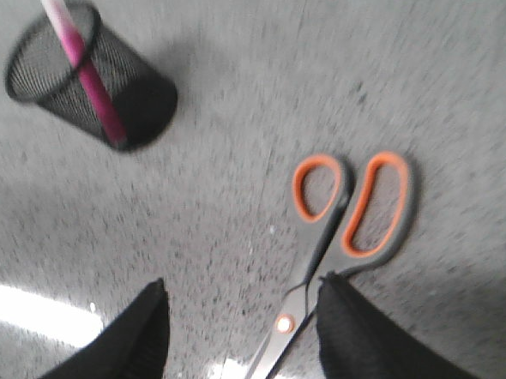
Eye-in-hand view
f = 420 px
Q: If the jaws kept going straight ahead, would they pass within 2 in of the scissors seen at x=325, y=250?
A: no
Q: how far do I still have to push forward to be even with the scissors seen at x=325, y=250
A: roughly 4.8 in
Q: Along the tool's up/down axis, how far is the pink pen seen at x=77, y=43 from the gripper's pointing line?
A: up: 2.6 in
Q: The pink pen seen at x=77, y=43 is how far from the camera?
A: roughly 11.4 in
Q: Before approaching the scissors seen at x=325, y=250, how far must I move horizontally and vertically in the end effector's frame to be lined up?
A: right: 1.9 in, then down: 1.8 in
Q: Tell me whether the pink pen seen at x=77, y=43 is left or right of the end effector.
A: left
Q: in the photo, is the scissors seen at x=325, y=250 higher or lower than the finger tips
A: higher
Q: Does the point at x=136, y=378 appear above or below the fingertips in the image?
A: below
